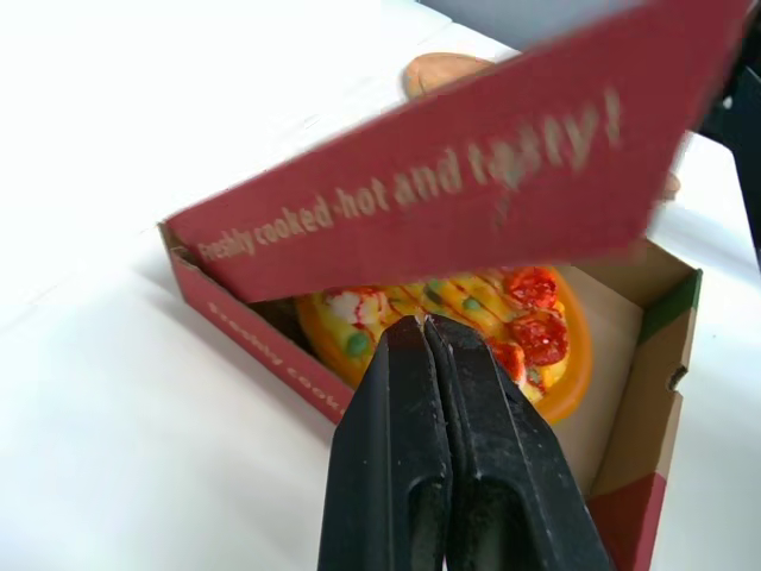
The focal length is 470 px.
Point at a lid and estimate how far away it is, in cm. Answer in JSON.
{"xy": [535, 161], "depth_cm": 9.6}
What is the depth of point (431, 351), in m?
0.08
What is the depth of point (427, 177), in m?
0.11
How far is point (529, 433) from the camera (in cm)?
6.3
